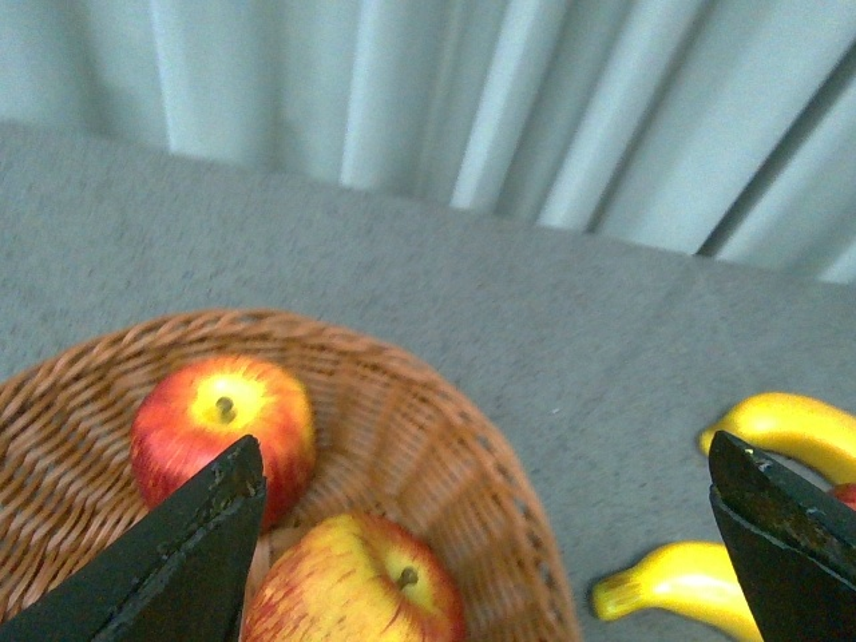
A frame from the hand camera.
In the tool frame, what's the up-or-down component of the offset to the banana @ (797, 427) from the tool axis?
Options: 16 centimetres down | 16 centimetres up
16 centimetres down
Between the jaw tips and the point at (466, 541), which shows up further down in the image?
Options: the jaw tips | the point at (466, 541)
the point at (466, 541)
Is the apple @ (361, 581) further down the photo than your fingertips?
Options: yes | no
yes
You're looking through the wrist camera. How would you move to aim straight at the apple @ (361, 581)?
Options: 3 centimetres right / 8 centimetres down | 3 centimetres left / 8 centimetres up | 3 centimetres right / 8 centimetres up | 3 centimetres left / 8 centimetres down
3 centimetres left / 8 centimetres down
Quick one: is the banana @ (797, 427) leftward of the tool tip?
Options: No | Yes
No
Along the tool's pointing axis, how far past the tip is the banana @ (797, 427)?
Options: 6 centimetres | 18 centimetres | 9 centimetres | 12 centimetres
18 centimetres
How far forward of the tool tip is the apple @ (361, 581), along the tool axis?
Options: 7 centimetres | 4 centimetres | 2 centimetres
2 centimetres
